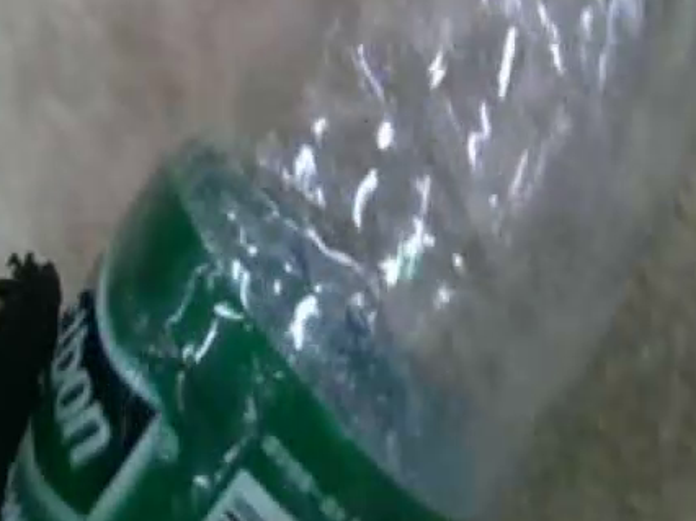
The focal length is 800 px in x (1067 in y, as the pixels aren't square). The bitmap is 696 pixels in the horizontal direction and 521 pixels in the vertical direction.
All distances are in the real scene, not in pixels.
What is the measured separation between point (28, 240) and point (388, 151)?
0.091 m

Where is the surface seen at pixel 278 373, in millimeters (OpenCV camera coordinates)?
(-7, 9, 85)

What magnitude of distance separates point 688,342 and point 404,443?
6.0cm

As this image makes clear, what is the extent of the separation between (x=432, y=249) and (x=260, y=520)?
0.031m

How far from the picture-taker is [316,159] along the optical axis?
94 millimetres

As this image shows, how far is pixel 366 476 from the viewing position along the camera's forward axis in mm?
88

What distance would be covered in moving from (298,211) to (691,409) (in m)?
0.073

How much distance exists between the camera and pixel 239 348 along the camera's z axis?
85 millimetres

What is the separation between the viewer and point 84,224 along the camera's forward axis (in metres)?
0.153

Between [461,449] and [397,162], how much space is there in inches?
1.08

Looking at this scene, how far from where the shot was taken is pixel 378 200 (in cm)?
9.5

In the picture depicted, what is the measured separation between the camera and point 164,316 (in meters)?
0.088

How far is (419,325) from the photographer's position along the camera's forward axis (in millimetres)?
94

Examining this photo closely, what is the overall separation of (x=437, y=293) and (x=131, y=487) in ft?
0.128

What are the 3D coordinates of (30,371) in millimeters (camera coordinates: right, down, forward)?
(-44, 12, 109)

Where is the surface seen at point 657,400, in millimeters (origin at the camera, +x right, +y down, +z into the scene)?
(49, 17, 128)

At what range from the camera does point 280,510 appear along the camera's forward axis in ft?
0.284

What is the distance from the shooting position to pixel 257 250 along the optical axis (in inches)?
3.47
